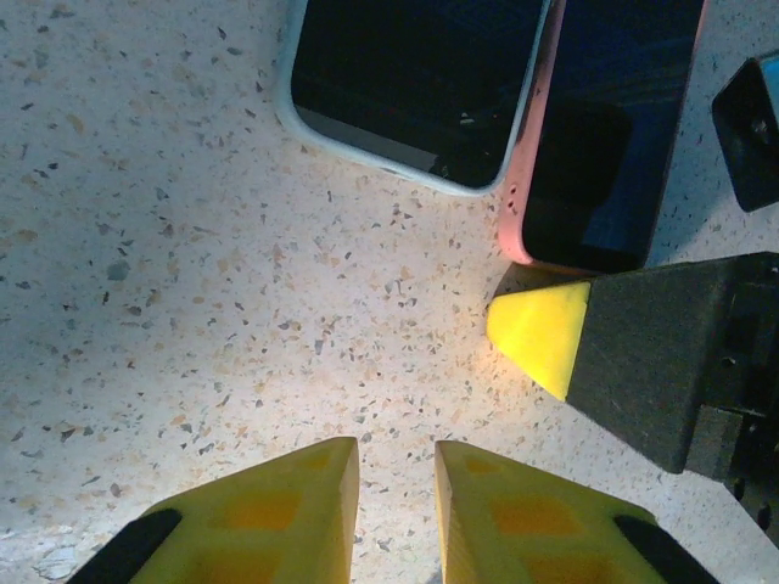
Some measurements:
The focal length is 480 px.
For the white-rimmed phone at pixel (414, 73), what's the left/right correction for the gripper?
Probably 0.4 centimeters to the right.
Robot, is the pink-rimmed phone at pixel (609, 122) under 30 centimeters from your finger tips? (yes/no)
Yes.
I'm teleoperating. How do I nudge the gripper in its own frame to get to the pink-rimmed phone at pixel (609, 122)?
The fingertips will meet the pink-rimmed phone at pixel (609, 122) after a gripper-frame move of 7.3 centimeters to the right, 5.1 centimeters up and 10.7 centimeters forward.
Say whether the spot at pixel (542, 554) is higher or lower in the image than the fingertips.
The spot at pixel (542, 554) is lower in the image.
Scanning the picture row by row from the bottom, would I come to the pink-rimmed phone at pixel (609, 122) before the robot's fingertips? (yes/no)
No.
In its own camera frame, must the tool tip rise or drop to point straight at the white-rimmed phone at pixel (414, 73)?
It has to go up to point at the white-rimmed phone at pixel (414, 73).
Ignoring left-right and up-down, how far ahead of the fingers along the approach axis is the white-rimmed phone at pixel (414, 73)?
7.2 centimeters along the approach axis.
